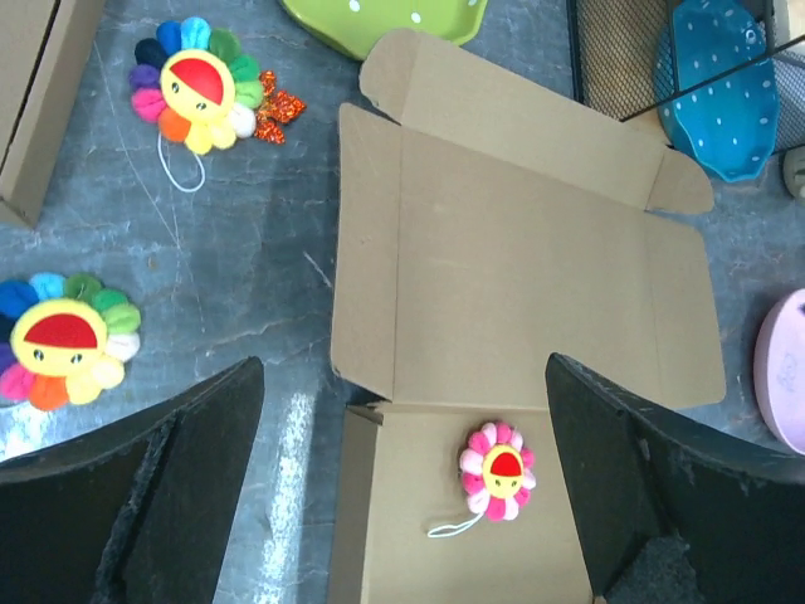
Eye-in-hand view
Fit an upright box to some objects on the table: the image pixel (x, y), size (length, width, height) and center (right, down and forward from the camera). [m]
1. rainbow flower plush: [191, 79]; [0.068, 0.066, 0.026]; [-0.119, -0.123, 0.287] m

